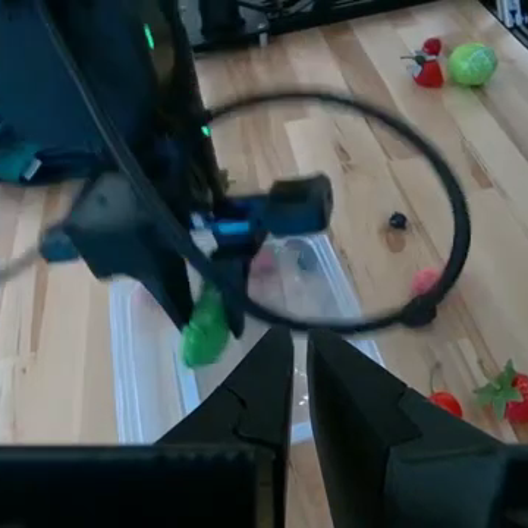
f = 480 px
[request] Along the approach axis, how far is the container @ column 304, row 286 ahead of the jaws?
a: 168 mm b: 298 mm
[reply] b
